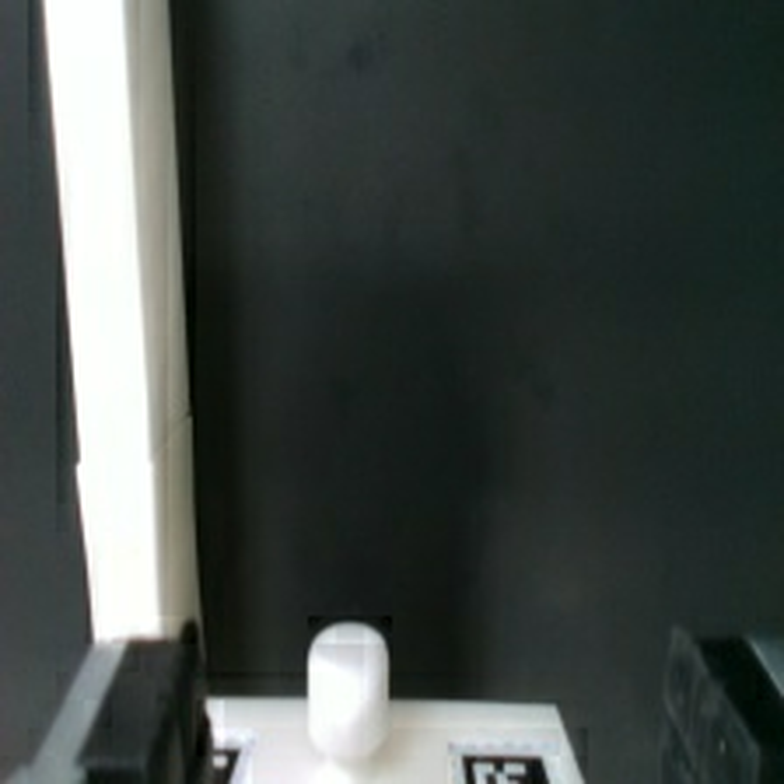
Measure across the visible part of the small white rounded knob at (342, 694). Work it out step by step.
True span ≈ 1.7 cm
Opposite edges: (309, 694), (386, 694)
Apparent span = 386 − 309 = 77 px
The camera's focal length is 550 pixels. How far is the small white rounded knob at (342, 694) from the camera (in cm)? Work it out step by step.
Depth = focal length × true span / apparent span = 550 × 1.7 / 77 = 12.1 cm
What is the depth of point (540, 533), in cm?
19.1
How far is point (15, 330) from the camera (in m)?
0.18
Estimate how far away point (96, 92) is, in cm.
14.2
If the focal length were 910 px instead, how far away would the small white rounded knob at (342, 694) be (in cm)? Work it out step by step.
Depth = focal length × true span / apparent span = 910 × 1.7 / 77 = 20.1 cm
